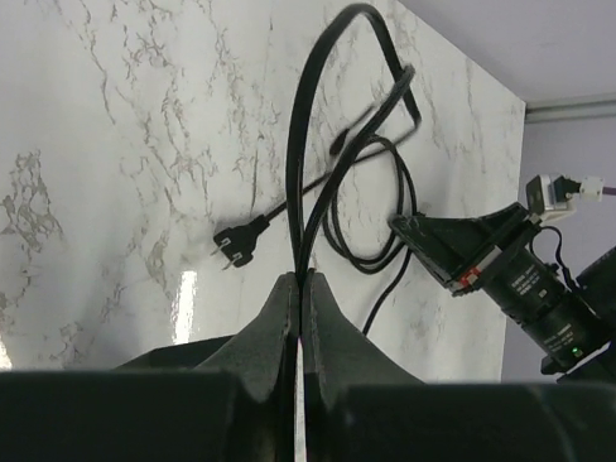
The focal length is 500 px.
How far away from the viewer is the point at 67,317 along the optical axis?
273mm

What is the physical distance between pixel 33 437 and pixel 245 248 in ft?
1.062

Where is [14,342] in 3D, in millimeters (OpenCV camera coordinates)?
(-151, 58, 253)

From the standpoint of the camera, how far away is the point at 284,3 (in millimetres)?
376

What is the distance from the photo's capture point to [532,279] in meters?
0.437

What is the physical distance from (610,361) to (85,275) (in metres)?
0.415

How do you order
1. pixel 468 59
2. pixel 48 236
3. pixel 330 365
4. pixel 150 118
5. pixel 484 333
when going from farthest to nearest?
pixel 484 333 > pixel 468 59 > pixel 150 118 > pixel 48 236 > pixel 330 365

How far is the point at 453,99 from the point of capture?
0.581 metres

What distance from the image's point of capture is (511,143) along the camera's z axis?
0.719 m

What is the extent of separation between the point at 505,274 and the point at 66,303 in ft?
1.161

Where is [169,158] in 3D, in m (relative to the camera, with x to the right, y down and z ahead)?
(-0.087, -0.046, 0.312)

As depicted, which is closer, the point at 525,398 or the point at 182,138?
the point at 525,398

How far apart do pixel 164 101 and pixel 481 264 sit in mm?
300

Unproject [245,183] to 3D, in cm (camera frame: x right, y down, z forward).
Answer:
(-4.5, -3.4, 35.9)

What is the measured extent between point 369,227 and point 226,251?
0.172 meters

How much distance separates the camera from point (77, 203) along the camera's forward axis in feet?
0.895

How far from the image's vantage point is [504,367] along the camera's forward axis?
760mm

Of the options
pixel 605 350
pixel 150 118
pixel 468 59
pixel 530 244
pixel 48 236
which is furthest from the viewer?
pixel 468 59

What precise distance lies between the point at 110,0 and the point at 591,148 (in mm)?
718

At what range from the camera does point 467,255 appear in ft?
1.509

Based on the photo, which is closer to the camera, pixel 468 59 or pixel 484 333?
pixel 468 59

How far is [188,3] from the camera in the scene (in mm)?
315

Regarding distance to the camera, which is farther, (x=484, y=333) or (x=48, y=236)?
(x=484, y=333)
